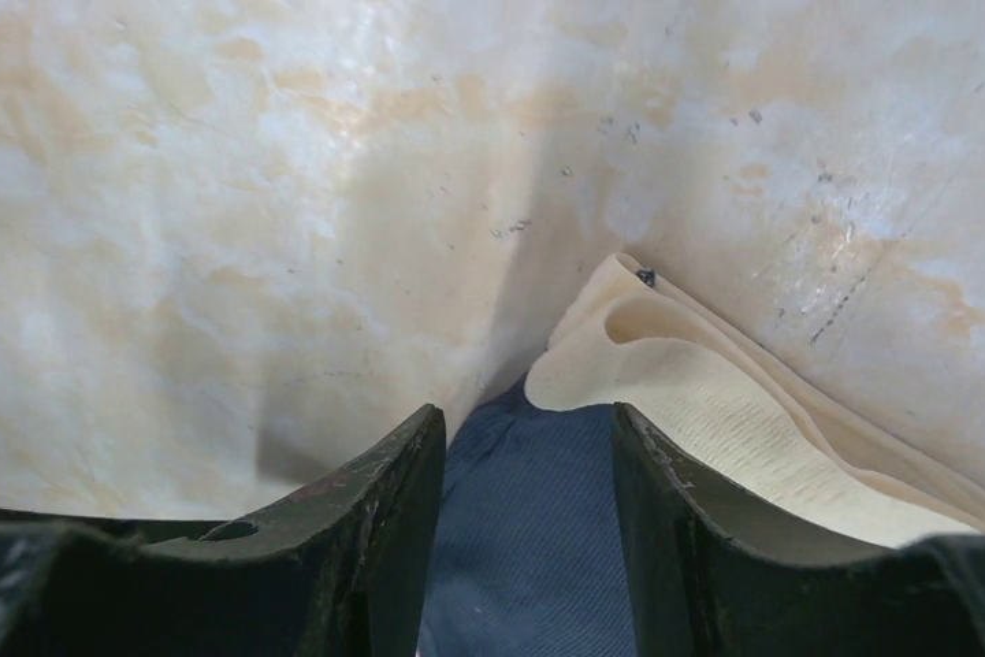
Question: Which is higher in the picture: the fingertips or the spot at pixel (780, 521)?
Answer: the fingertips

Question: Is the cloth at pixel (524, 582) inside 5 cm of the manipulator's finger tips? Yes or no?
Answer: no

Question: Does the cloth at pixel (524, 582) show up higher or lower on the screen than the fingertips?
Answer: lower

